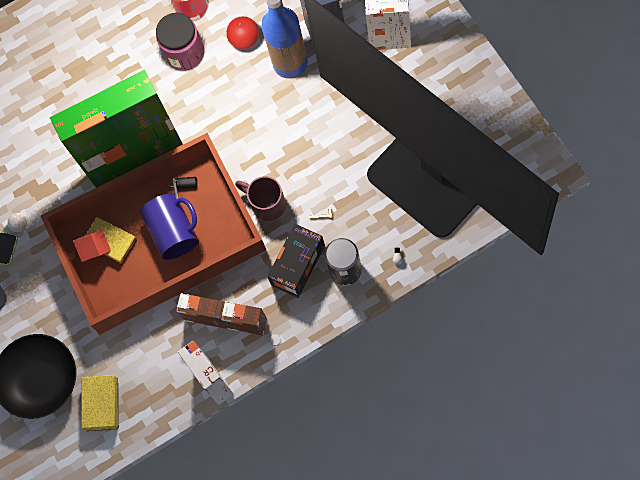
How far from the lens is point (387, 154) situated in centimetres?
276.5

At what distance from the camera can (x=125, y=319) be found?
2710 mm

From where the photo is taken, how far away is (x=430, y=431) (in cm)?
338.0

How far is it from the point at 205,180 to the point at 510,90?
66.4 cm

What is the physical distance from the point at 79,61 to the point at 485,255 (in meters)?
1.207

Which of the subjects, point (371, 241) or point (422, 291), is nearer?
point (371, 241)

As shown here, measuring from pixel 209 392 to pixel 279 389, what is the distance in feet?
3.037

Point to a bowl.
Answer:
(36,376)

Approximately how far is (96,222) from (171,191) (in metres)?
0.168

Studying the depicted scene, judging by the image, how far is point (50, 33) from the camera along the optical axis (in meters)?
2.924

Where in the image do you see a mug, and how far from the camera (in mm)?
(170, 225), 2681 mm

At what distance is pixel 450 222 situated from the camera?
2.711 meters

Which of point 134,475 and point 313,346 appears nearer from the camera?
point 313,346

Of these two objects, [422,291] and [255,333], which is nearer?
[255,333]

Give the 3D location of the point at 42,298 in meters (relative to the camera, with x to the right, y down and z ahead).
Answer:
(-0.571, 0.120, 2.750)

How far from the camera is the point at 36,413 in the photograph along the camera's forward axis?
8.712 ft

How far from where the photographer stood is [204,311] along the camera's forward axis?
2622 millimetres

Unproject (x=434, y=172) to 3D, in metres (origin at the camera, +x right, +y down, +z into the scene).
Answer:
(0.232, -0.137, 2.704)

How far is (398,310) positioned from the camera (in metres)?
3.478
